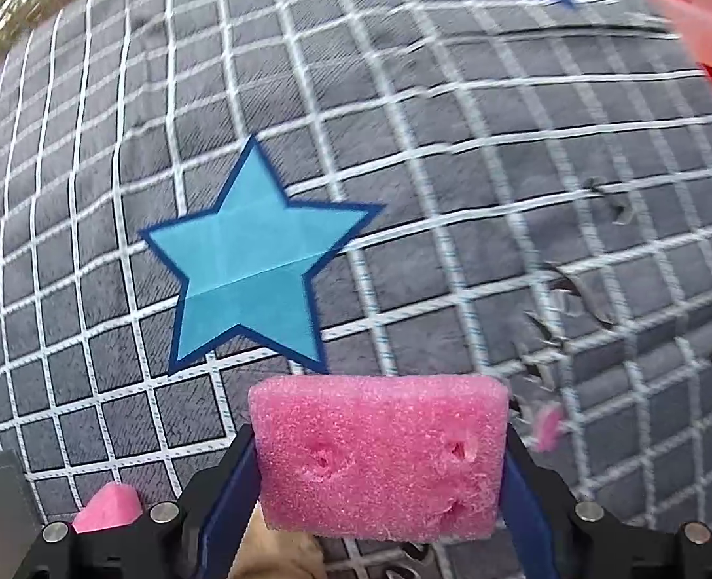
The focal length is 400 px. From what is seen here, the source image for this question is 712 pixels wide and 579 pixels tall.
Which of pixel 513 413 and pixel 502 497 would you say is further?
pixel 513 413

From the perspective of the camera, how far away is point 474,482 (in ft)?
0.303

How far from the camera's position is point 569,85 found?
0.719ft

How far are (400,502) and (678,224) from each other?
246mm

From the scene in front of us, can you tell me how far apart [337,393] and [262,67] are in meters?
0.229

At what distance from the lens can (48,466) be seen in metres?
0.195

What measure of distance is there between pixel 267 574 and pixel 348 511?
0.098 m

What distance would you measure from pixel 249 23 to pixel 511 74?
0.188 m

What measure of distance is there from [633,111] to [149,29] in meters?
0.375

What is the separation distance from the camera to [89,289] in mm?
216

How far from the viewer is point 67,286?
21.7 centimetres

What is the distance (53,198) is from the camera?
0.758 feet

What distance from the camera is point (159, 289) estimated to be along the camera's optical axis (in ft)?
0.696

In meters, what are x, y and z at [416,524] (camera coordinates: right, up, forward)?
(0.016, -0.063, 0.095)

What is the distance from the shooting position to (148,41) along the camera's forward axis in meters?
0.248

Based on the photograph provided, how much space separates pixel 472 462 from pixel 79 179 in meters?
0.296

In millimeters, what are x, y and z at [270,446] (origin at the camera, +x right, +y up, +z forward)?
(-24, -42, 101)

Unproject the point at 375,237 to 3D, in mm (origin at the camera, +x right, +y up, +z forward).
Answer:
(10, 27, 209)

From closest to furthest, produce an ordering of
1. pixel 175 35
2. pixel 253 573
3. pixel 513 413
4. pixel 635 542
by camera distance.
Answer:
pixel 635 542 < pixel 253 573 < pixel 513 413 < pixel 175 35

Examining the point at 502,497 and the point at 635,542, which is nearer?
the point at 635,542

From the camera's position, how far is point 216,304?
0.685ft

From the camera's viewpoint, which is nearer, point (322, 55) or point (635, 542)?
point (635, 542)

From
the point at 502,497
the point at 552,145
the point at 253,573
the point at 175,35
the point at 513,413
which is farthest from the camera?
the point at 175,35
